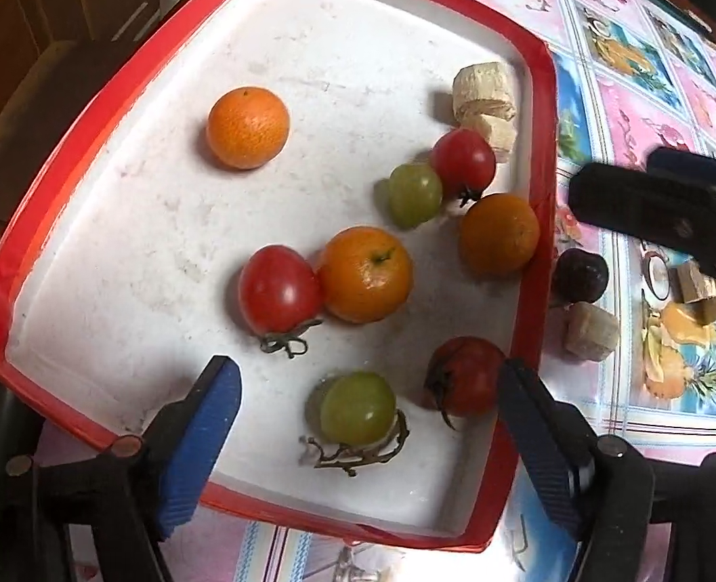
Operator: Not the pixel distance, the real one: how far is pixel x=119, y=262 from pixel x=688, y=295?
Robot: Around 308 millimeters, point to point.
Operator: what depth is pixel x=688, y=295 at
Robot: 203 millimeters, roughly.
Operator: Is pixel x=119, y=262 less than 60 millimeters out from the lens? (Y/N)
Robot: N.
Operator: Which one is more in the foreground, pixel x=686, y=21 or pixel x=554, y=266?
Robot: Pixel x=554, y=266 is nearer.
